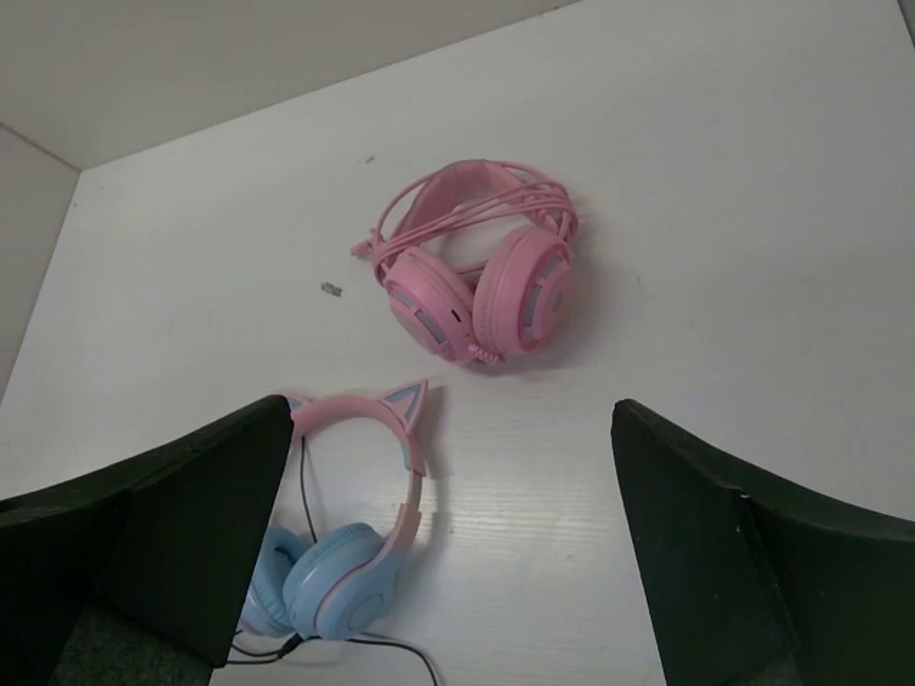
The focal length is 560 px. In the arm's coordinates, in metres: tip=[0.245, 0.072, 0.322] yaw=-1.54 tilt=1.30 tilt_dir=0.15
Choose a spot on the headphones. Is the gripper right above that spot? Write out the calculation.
Headphones: at (491, 310)
Spot straight below the gripper: (635, 518)
Error right in the picture ≈ -0.073 m
Error up in the picture ≈ 0.139 m
Picture right, in the arm's axes = (cos(yaw), sin(yaw)) = (cos(-1.54), sin(-1.54)) = (0.031, -1.000)
Picture up, in the arm's axes = (-sin(yaw), cos(yaw)) = (1.000, 0.031)
Move = error right * picture right + error up * picture up = -0.073 * (0.031, -1.000) + 0.139 * (1.000, 0.031) = (0.137, 0.077) m
Target = tip + move = (0.245, 0.072) + (0.137, 0.077) = (0.382, 0.149) m
Length of the move = sqrt(0.137^2 + 0.077^2) = 0.157 m
Lined up (within 0.02 m)? 0.157 >= 0.02, so no
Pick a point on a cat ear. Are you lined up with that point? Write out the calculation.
Cat ear: at (408, 399)
Spot straight below the gripper: (635, 518)
Error right in the picture ≈ -0.178 m
Error up in the picture ≈ 0.104 m
Picture right, in the arm's axes = (cos(yaw), sin(yaw)) = (cos(-1.54), sin(-1.54)) = (0.031, -1.000)
Picture up, in the arm's axes = (-sin(yaw), cos(yaw)) = (1.000, 0.031)
Move = error right * picture right + error up * picture up = -0.178 * (0.031, -1.000) + 0.104 * (1.000, 0.031) = (0.098, 0.181) m
Target = tip + move = (0.245, 0.072) + (0.098, 0.181) = (0.343, 0.253) m
Length of the move = sqrt(0.098^2 + 0.181^2) = 0.206 m
Lined up (within 0.02 m)? 0.206 >= 0.02, so no
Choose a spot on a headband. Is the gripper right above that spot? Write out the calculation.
Headband: at (516, 189)
Spot straight below the gripper: (635, 518)
Error right in the picture ≈ -0.062 m
Error up in the picture ≈ 0.271 m
Picture right, in the arm's axes = (cos(yaw), sin(yaw)) = (cos(-1.54), sin(-1.54)) = (0.031, -1.000)
Picture up, in the arm's axes = (-sin(yaw), cos(yaw)) = (1.000, 0.031)
Move = error right * picture right + error up * picture up = -0.062 * (0.031, -1.000) + 0.271 * (1.000, 0.031) = (0.269, 0.070) m
Target = tip + move = (0.245, 0.072) + (0.269, 0.070) = (0.514, 0.142) m
Length of the move = sqrt(0.269^2 + 0.070^2) = 0.278 m
Lined up (within 0.02 m)? 0.278 >= 0.02, so no
